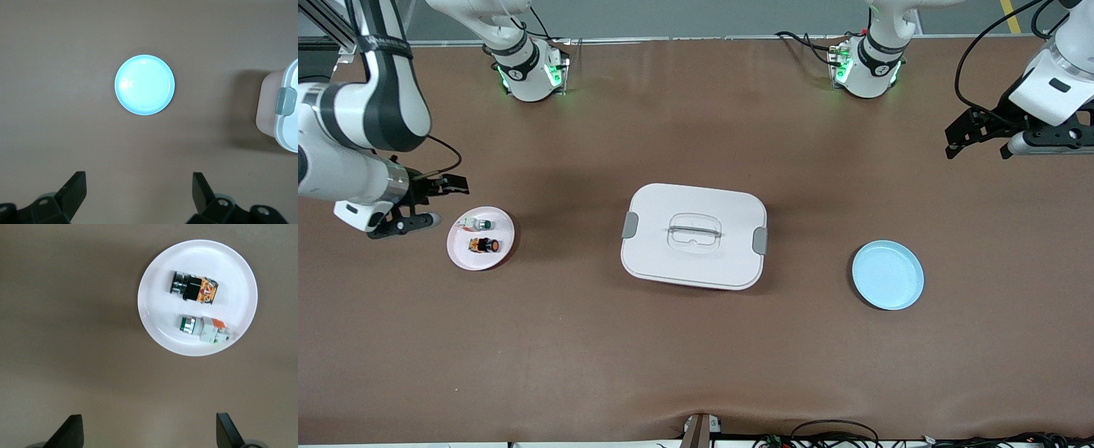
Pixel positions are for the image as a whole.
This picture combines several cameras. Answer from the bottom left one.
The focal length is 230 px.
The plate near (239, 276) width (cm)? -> My estimate is 18.6 cm.
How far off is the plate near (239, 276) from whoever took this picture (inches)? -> Roughly 13.4 in.
